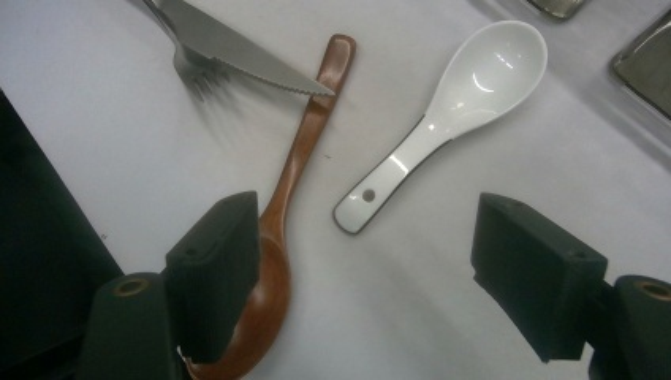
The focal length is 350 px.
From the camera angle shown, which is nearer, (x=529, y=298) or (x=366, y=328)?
(x=529, y=298)

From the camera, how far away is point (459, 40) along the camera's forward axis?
19.5 cm

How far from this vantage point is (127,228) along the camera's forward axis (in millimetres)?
176

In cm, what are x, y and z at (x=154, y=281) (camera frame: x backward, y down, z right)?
(-6.7, 1.8, -3.5)

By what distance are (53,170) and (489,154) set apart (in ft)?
0.776

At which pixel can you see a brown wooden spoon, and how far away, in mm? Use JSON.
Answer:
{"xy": [296, 167], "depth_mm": 170}

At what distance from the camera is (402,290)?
0.164 m

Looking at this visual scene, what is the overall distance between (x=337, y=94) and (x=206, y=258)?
13.7cm

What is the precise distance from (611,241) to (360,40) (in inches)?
6.55

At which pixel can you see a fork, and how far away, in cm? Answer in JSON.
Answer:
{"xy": [193, 67], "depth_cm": 19.5}

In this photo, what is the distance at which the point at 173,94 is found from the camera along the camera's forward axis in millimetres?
194

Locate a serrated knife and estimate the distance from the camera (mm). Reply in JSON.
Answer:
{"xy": [238, 54], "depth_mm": 181}

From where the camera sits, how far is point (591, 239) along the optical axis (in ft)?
0.544

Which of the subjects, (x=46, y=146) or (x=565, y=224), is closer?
(x=565, y=224)

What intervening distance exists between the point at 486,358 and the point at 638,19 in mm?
204

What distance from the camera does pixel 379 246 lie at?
0.169 metres

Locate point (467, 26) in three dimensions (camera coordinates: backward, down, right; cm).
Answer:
(-19.7, -9.5, 7.6)

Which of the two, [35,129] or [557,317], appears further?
[35,129]

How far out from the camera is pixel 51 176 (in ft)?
0.665

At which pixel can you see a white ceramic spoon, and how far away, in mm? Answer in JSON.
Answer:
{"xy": [459, 102], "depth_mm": 183}

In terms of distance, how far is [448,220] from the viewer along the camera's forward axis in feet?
0.561
